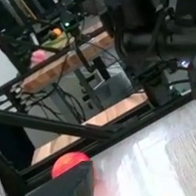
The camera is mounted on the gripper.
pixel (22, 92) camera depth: 1692 mm
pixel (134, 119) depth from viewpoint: 637 mm
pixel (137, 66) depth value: 408 mm
